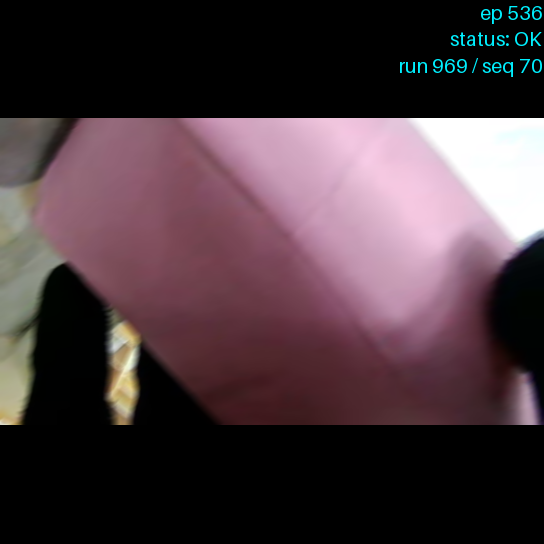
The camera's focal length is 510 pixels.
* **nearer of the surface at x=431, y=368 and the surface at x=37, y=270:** the surface at x=431, y=368
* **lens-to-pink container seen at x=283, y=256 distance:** 75 millimetres
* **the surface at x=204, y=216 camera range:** 74 millimetres
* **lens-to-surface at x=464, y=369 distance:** 86 millimetres
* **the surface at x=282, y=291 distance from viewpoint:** 79 millimetres
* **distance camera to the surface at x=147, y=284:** 83 millimetres
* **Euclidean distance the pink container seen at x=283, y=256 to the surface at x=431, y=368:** 29 millimetres
